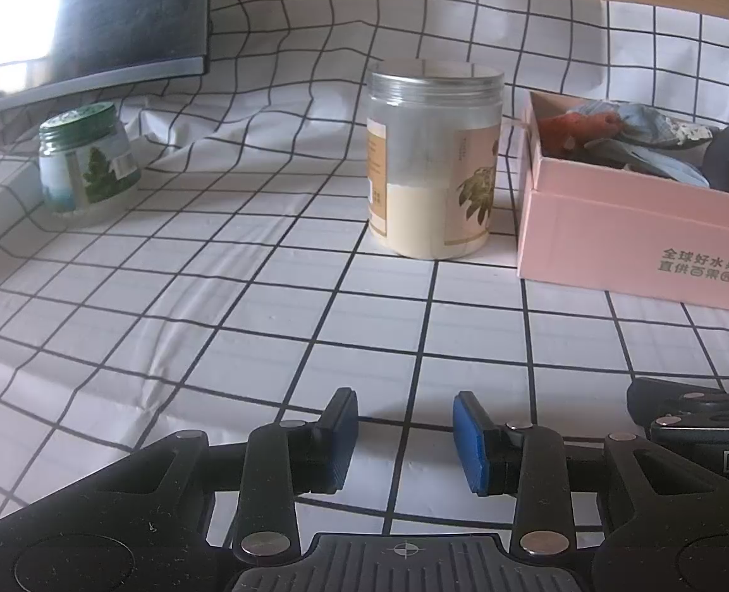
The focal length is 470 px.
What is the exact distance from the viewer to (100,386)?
0.609 feet

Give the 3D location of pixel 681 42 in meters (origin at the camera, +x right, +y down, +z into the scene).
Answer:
(0.296, -0.245, 0.326)

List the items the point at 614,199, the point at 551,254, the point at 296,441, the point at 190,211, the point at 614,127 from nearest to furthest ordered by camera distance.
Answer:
the point at 296,441 → the point at 614,199 → the point at 551,254 → the point at 614,127 → the point at 190,211

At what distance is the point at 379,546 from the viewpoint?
0.198 ft

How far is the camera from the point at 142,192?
1.207 ft

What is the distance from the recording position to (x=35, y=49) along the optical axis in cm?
36.7

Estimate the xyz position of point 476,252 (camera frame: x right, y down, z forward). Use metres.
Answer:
(0.065, -0.025, 0.268)

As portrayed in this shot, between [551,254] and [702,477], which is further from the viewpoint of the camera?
[551,254]

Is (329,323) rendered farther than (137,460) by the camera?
Yes

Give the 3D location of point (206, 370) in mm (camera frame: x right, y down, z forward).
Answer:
(-69, 32, 195)

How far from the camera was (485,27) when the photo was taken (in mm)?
367

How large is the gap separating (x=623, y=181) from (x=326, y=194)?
21.1cm

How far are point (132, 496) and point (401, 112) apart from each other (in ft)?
0.67

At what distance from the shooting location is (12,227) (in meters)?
0.30

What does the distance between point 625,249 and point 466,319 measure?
3.61 inches

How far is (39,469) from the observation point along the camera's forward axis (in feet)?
0.48

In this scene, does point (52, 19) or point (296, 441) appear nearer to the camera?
point (296, 441)

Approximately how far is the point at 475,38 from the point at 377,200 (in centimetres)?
23.5

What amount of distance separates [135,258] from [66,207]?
0.295ft

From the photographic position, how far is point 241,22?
1.417ft

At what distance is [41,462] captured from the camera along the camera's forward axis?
5.90 inches

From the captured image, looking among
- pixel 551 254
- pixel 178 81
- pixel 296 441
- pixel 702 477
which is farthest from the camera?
pixel 178 81

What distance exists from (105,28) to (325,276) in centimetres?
33.7
